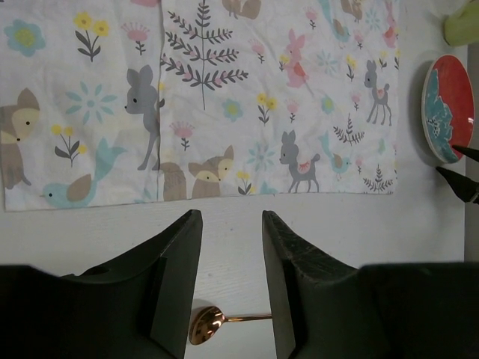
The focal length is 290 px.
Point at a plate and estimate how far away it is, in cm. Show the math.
Location: (447, 99)
Endpoints: (447, 54), (447, 162)
Apparent size = 162 - 54 = 108 px
Real size ≈ 21.1 cm
Distance = focal length × real size / apparent size = 290 × 21.1 / 108 = 56.7 cm
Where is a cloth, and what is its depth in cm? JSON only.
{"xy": [265, 97], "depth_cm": 35.9}
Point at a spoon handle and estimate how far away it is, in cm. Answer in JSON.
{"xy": [260, 317], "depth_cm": 36.8}
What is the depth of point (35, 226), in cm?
24.0
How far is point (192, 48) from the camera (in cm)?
30.7
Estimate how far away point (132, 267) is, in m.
0.076
